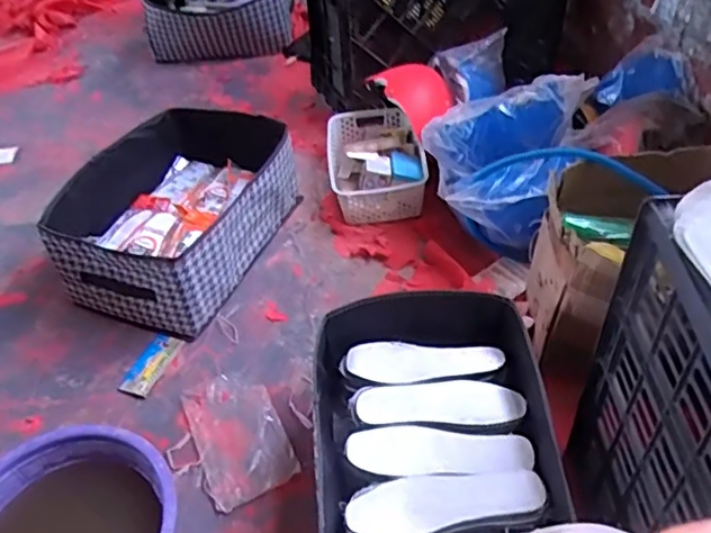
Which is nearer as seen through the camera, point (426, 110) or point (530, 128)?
point (530, 128)

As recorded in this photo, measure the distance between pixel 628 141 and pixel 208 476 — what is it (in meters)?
0.87

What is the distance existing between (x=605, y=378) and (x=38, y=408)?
0.87 m

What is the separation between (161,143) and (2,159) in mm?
534

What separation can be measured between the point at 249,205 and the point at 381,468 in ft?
1.82

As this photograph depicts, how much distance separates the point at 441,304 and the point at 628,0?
923mm

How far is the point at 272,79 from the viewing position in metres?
1.79

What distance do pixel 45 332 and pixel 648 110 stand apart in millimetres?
1177

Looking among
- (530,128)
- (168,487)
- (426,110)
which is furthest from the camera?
(426,110)

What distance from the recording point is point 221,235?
106.7 cm

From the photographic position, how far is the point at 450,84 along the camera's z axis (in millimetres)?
1357

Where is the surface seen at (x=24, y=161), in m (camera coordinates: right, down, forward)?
(-0.830, -0.263, 1.588)

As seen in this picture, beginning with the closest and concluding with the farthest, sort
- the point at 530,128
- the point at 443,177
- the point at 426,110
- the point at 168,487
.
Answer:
1. the point at 168,487
2. the point at 530,128
3. the point at 443,177
4. the point at 426,110

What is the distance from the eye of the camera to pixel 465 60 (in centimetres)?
136.2

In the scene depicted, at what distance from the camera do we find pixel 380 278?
47.23 inches

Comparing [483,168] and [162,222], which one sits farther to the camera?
[162,222]

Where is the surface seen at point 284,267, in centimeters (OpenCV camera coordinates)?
(-14.0, 0.1, 123.9)

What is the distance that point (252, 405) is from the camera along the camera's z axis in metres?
1.01

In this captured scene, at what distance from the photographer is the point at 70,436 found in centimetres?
89.5

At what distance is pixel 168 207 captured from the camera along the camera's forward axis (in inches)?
51.07

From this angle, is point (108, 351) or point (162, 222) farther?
point (162, 222)

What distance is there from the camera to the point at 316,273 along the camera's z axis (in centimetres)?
122.6

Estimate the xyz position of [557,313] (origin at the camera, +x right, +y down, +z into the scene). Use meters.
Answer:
(0.291, 0.067, 0.914)
